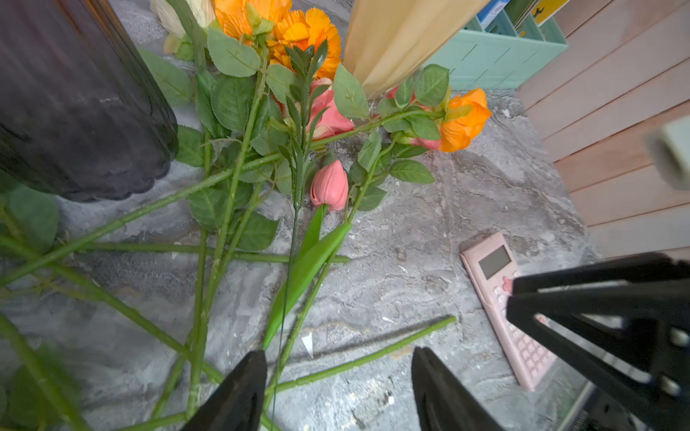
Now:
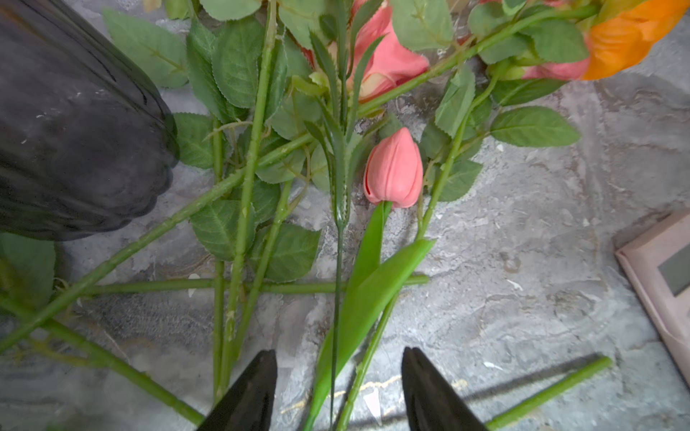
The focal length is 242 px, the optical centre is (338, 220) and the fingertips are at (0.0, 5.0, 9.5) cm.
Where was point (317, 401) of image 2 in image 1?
[267, 340]
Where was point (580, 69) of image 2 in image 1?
[438, 144]
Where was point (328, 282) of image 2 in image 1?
[282, 256]
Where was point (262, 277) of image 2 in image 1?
[234, 246]
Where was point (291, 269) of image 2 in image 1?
[256, 244]
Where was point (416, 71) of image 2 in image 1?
[347, 128]
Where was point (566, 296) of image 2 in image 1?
[433, 278]
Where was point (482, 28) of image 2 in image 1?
[385, 111]
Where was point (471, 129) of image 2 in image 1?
[379, 168]
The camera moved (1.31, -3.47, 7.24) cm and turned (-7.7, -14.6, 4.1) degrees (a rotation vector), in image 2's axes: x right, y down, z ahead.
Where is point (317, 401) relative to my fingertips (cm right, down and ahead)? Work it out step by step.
Same point in image 1: (267, 340)
Lens distortion: small
Corrected for the turn = (267, 340) rotated by (7.7, 14.6, -4.1) degrees = (339, 301)
Parallax in y = 301 - 401 = -100 px
Pixels from centre = 301 - 220 = 81 px
Depth = (focal length * move down - pixels from centre * move ahead) / parallax = (242 * (-3.47) - 81 * 7.24) / (-100) = (-839.74 - 586.44) / (-100) = -1426.18 / (-100) = 14.3 cm
Right of the camera ~ -1.2 cm
Down from the camera ~ 10.1 cm
Offset = (right, down, depth) - fingertips = (-1.2, 10.1, 14.3) - (0.0, 5.0, 9.5) = (-1.2, 5.1, 4.8) cm
Would the fingertips close on that exact spot? no
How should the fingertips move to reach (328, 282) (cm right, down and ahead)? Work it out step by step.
Same point in image 1: (282, 256)
Lens distortion: small
Corrected for the turn = (282, 256) rotated by (7.7, 14.6, -4.1) degrees = (346, 224)
Parallax in y = 224 - 282 = -58 px
Pixels from centre = 224 - 220 = 4 px
Depth = (focal length * move down - pixels from centre * move ahead) / parallax = (242 * (-3.47) - 4 * 7.24) / (-58) = (-839.74 - 28.96) / (-58) = -868.7 / (-58) = 15.0 cm
Right of the camera ~ -0.6 cm
Down from the camera ~ 3.6 cm
Offset = (right, down, depth) - fingertips = (-0.6, 3.6, 15.0) - (0.0, 5.0, 9.5) = (-0.6, -1.4, 5.5) cm
Would the fingertips close on that exact spot? no
